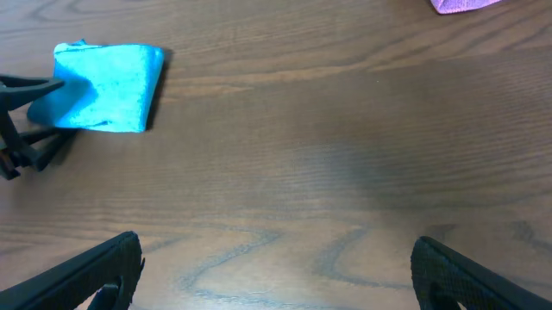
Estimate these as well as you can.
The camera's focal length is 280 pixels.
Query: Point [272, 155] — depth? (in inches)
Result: 12.3in.
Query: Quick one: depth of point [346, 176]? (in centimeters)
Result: 28.6cm.
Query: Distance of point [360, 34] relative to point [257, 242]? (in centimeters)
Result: 27.9cm.
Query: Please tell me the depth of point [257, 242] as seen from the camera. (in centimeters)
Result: 28.1cm.
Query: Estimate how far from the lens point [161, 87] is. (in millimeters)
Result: 387mm.
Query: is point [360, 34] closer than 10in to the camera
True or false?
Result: False.
